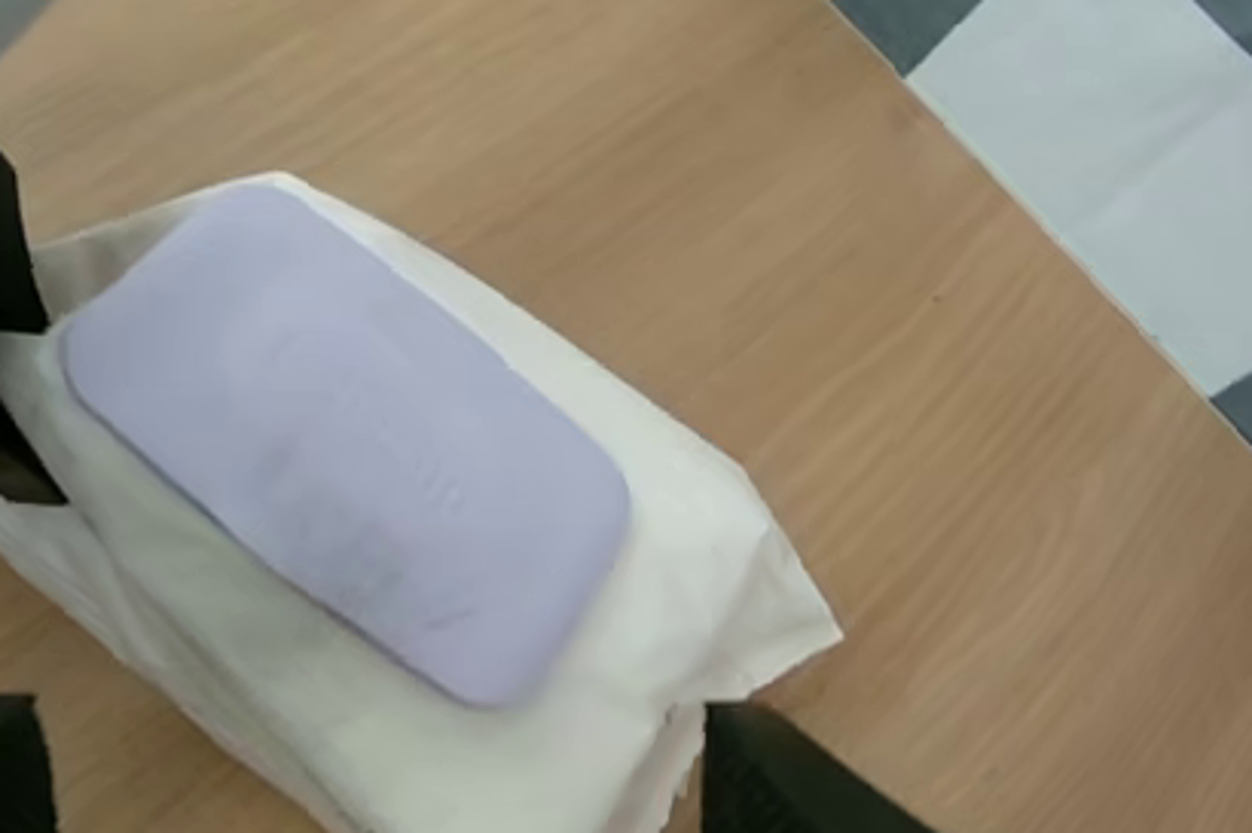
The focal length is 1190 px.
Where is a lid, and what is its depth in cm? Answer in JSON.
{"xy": [346, 443], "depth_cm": 23.7}
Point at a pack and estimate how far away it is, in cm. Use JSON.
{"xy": [447, 752], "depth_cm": 23.1}
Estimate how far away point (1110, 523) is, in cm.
38.4
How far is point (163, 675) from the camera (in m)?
0.268
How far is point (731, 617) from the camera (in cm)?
26.3
